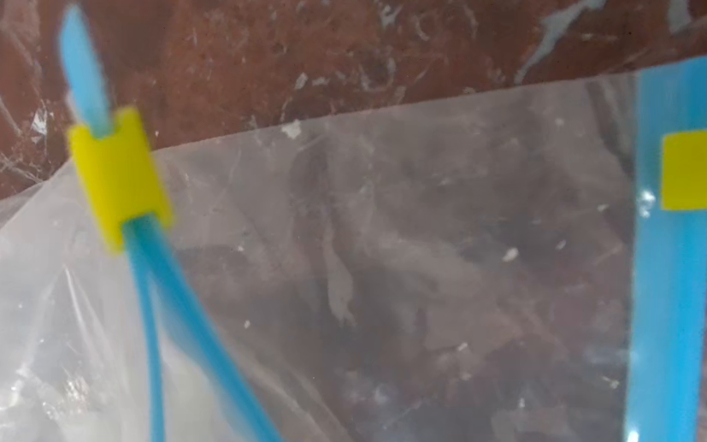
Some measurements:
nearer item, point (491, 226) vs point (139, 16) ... Point (491, 226).
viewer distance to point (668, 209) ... 0.146 m.
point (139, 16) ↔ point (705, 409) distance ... 0.181 m.
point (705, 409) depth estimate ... 0.151 m.
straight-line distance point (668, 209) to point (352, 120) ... 0.070 m.
